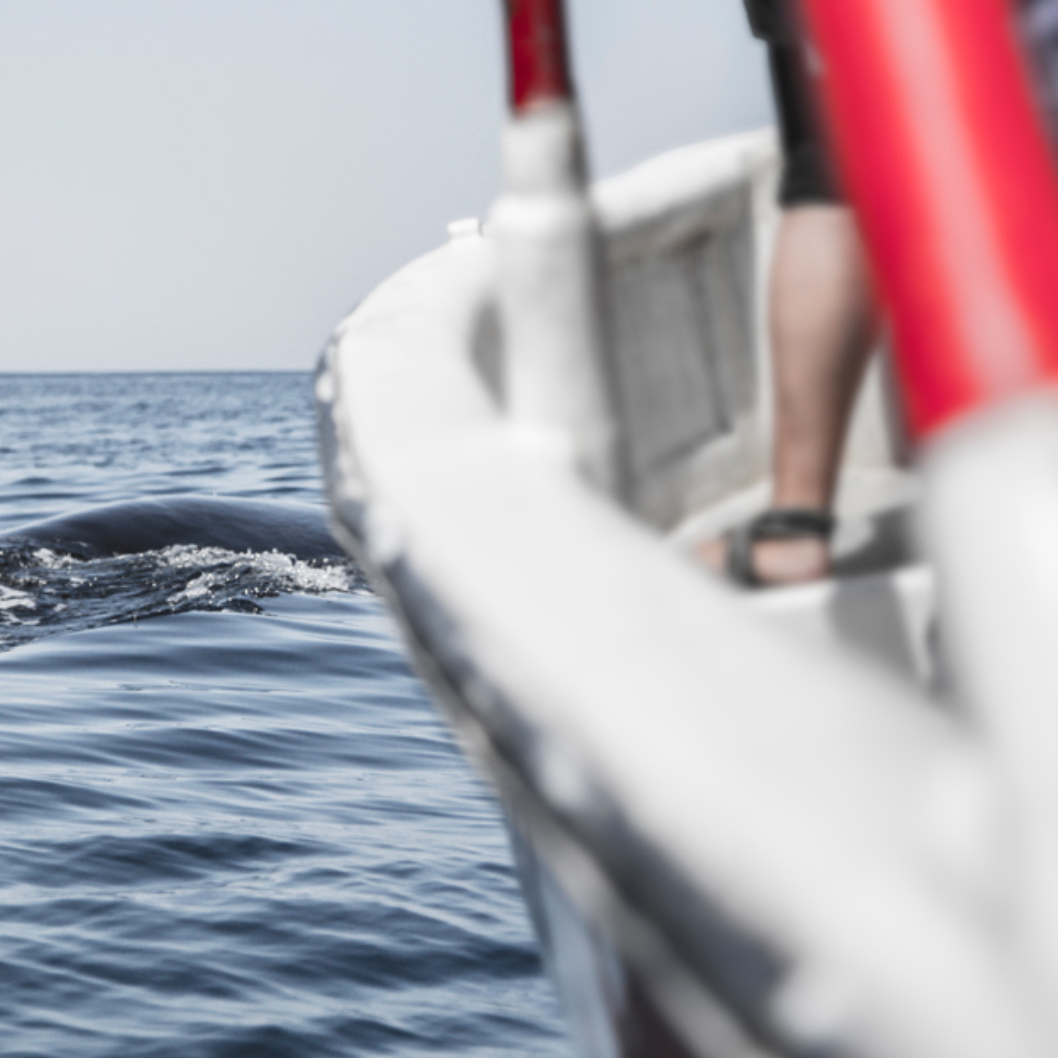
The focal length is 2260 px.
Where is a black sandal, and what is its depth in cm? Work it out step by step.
Pixel: (772, 534)
Edge pixels: (727, 562), (828, 512)
Span in pixels = √((828 − 727)² + (562 − 512)²) = 113 px
Actual span ≈ 15.4 cm
Distance from the camera = focal length × actual span ÷ span in pixels = 2260 × 15.4 ÷ 113 = 308.0 cm
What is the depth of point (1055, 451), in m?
1.806
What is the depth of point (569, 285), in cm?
247.2
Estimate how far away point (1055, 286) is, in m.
1.818
